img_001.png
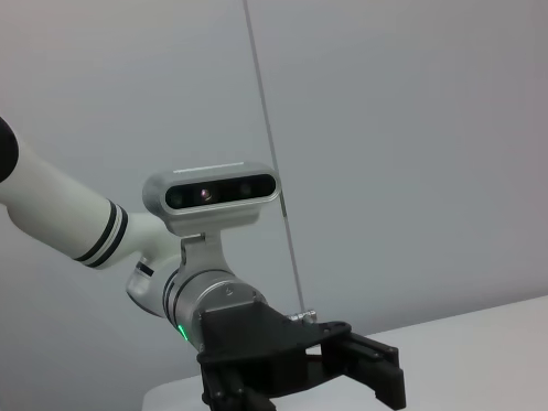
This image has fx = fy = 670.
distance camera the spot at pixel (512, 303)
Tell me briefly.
Depth: 909 mm.
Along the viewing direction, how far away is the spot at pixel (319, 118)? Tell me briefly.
It's roughly 868 mm from the lens.
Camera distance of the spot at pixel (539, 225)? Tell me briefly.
Roughly 903 mm from the viewpoint.
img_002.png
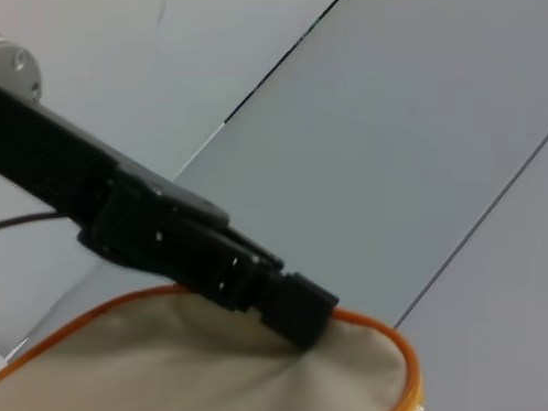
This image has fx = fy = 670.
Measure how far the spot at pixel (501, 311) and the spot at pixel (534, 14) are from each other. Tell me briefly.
Approximately 364 mm.
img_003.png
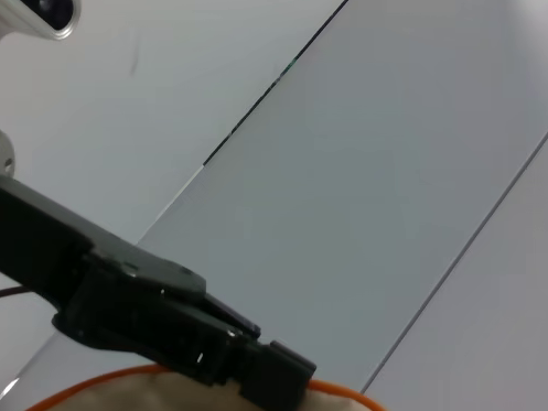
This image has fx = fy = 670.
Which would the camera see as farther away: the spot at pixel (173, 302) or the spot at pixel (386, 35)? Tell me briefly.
Looks like the spot at pixel (386, 35).
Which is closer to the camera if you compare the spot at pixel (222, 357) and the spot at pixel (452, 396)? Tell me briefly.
The spot at pixel (222, 357) is in front.
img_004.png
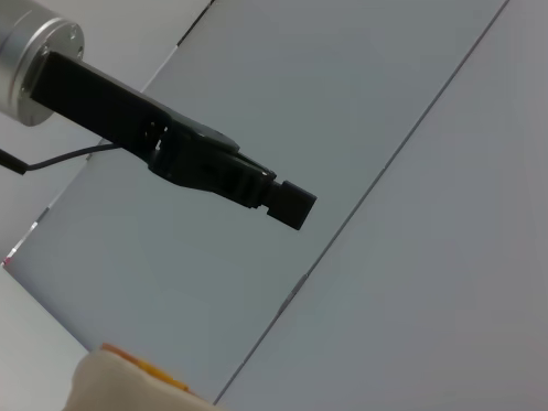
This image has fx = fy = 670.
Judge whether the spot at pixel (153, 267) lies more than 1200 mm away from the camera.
No
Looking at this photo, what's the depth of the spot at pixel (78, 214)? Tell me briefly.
884 mm.
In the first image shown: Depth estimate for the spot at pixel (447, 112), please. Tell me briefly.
Estimated at 883 mm.
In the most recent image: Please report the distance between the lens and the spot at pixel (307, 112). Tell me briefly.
I'd say 792 mm.
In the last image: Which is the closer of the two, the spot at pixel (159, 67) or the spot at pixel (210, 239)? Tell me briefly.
Looks like the spot at pixel (210, 239).
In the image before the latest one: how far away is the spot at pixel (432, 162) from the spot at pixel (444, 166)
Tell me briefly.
Around 15 mm.
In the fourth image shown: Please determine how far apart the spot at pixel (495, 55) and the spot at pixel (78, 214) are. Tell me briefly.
Close to 546 mm.
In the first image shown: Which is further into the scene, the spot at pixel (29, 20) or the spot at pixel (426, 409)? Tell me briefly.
The spot at pixel (29, 20) is the more distant one.
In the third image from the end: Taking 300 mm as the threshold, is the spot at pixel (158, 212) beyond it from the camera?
No
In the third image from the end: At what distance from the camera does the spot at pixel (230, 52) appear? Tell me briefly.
Roughly 880 mm from the viewpoint.
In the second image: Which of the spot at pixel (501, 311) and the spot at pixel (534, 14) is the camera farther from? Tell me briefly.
The more distant is the spot at pixel (534, 14).
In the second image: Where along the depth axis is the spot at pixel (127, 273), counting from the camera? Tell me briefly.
Looks like 817 mm.
